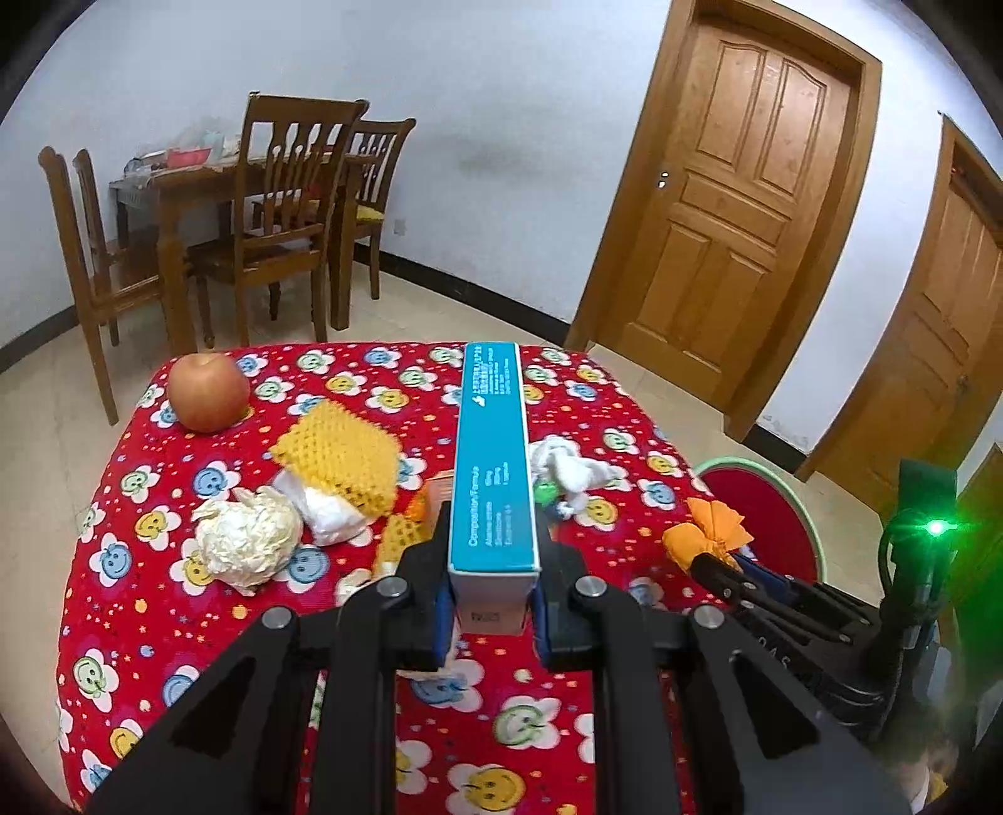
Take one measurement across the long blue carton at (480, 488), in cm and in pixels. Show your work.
True span ~ 1.8 cm
Endpoints: (453, 488), (531, 488)
Span in the image = 531 - 453 = 78 px
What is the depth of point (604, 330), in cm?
191.9
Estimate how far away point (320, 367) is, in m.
0.366
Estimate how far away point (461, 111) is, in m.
1.489
